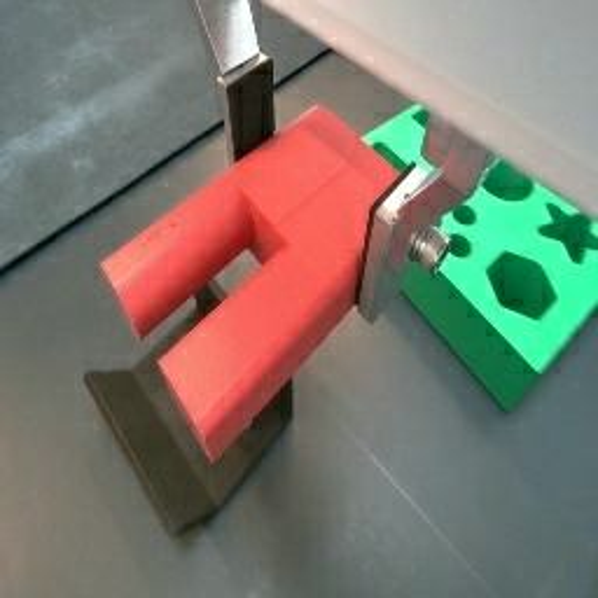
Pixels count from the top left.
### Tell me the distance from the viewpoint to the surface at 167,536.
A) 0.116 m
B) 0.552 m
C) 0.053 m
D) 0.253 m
D

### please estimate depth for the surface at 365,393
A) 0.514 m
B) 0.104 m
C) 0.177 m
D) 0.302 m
D

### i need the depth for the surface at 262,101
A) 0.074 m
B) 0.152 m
B

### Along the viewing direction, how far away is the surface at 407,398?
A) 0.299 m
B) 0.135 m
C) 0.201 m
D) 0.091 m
A

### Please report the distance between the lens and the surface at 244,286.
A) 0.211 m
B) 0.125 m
B

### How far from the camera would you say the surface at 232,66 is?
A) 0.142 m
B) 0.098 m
A

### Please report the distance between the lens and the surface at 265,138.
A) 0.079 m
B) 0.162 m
B

